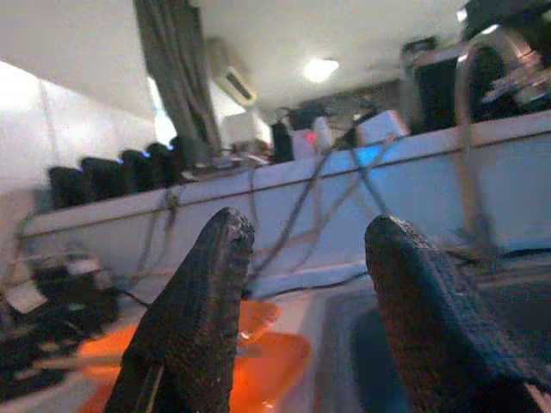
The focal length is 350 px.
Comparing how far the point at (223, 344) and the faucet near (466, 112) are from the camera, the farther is the faucet near (466, 112).
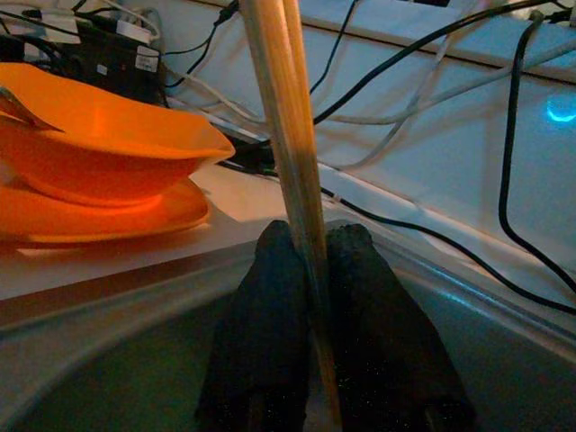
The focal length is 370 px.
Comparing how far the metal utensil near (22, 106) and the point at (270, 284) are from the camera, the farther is the metal utensil near (22, 106).
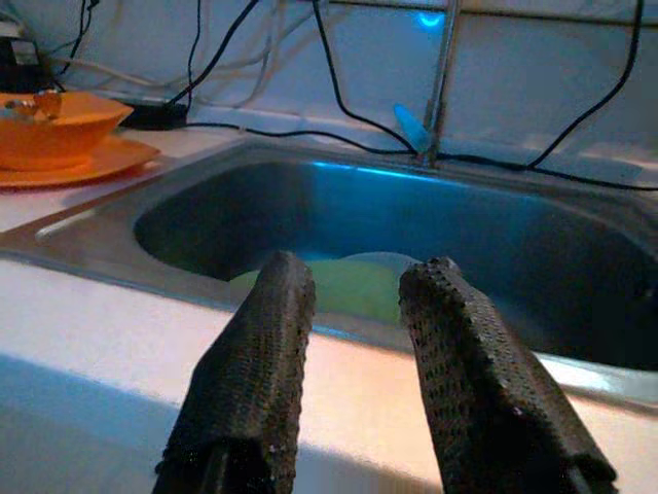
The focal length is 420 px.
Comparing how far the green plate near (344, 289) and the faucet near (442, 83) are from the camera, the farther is the faucet.
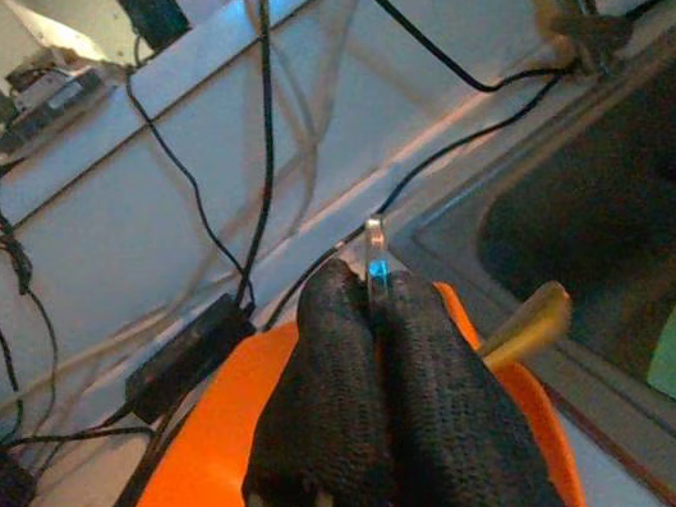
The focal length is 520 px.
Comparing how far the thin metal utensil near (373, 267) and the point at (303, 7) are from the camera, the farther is the point at (303, 7).
